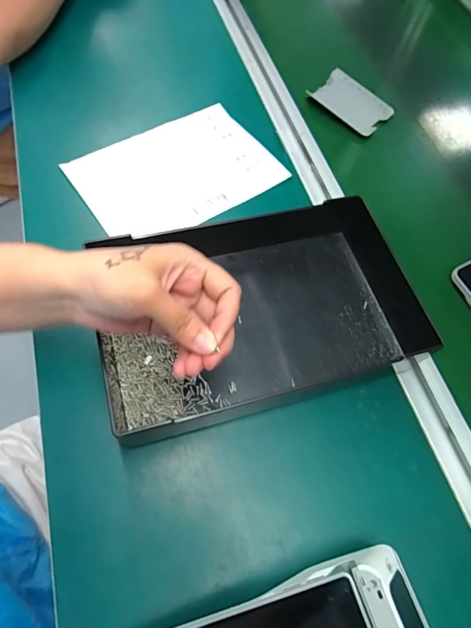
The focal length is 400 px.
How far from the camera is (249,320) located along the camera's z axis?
0.360m

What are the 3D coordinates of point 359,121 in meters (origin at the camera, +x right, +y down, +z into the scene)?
(0.159, -0.248, 0.512)

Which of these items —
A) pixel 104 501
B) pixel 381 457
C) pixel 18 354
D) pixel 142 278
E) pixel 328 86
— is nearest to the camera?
pixel 142 278

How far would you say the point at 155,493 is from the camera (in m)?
0.294

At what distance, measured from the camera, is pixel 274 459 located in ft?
1.037

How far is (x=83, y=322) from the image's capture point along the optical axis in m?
0.247

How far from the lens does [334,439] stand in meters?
0.324

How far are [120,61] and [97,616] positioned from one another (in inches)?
25.87

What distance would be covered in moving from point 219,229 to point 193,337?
143 millimetres

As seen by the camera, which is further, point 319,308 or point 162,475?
point 319,308

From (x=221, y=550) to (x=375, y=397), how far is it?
6.76 inches

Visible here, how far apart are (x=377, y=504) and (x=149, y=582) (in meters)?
0.173

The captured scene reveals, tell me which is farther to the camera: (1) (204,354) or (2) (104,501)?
(2) (104,501)

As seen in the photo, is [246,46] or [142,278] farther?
[246,46]

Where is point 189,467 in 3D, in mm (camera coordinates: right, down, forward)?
(-35, 117, 304)

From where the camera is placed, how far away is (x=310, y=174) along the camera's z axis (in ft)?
1.578

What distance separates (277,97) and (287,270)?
277mm

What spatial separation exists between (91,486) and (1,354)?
87.7 cm

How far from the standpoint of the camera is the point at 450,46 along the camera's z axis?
0.885m

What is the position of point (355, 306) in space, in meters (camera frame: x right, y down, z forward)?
(0.112, -0.007, 0.373)

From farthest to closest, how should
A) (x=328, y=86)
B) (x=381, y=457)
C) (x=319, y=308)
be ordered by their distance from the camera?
(x=328, y=86) → (x=319, y=308) → (x=381, y=457)

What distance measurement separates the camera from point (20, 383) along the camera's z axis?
1007 mm

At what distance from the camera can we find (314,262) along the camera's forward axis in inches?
15.58
